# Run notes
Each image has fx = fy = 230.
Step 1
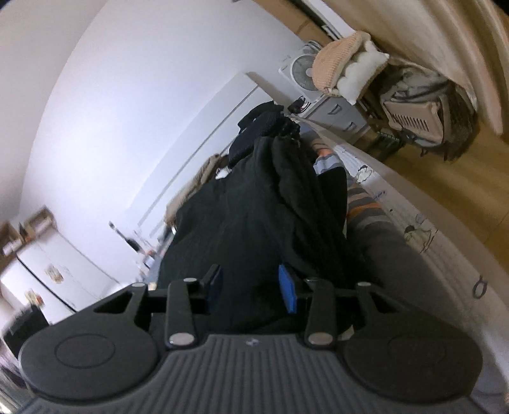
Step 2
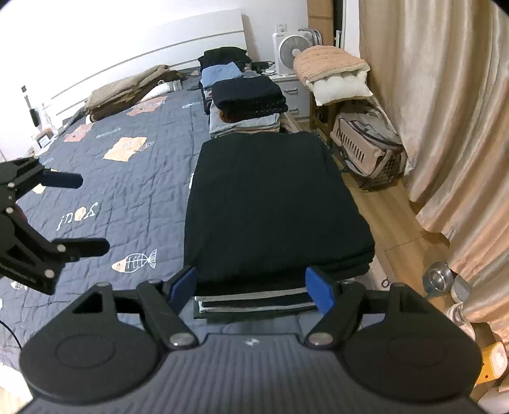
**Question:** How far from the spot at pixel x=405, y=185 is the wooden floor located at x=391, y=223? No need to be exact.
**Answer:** 23 centimeters

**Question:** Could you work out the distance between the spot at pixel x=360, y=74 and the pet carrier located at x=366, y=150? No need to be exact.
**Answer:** 48 centimeters

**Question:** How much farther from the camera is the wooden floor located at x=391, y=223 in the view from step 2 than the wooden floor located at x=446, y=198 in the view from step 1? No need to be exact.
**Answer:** 34 centimeters

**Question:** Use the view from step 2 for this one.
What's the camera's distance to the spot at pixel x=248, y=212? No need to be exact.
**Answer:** 34 centimeters

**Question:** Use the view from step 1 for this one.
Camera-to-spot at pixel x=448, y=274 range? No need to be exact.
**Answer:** 19 centimeters

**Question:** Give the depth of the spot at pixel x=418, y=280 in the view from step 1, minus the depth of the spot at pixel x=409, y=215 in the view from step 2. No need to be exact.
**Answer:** -79 centimeters

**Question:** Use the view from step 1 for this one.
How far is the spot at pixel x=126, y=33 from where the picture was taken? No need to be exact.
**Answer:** 137 centimeters

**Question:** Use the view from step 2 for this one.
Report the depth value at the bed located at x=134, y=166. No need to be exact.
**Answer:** 76 centimeters

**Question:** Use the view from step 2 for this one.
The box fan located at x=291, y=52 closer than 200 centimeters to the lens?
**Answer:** Yes

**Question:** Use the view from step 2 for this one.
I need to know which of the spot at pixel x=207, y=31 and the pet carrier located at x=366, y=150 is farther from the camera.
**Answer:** The spot at pixel x=207, y=31

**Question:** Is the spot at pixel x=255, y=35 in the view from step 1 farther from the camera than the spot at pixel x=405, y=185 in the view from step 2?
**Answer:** Yes

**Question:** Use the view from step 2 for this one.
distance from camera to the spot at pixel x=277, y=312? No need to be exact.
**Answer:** 37 centimeters

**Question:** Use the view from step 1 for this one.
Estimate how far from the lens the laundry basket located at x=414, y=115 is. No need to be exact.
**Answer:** 73 centimeters

